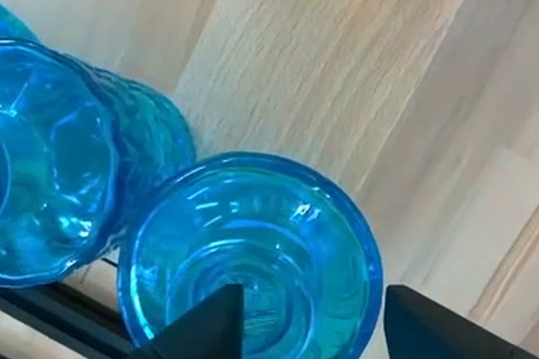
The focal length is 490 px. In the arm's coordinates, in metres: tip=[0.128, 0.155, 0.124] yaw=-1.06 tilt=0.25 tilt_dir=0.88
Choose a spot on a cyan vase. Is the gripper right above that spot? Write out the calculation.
Cyan vase: at (250, 275)
Where the gripper would land: (321, 300)
Offset right in the picture ≈ -0.016 m
Offset up in the picture ≈ 0.006 m
Picture right, in the arm's axes = (cos(yaw), sin(yaw)) = (cos(-1.06), sin(-1.06)) = (0.489, -0.872)
Picture up, in the arm's axes = (-sin(yaw), cos(yaw)) = (0.872, 0.489)
Move = offset right · picture right + offset up · picture up = -0.016 · (0.489, -0.872) + 0.006 · (0.872, 0.489) = (-0.003, 0.017) m
Target = tip + move = (0.128, 0.155) + (-0.003, 0.017) = (0.125, 0.172) m
Distance to move = √((-0.003)² + 0.017²) = 0.017 m
Lined up (within 0.02 m)? 0.017 < 0.02, so yes
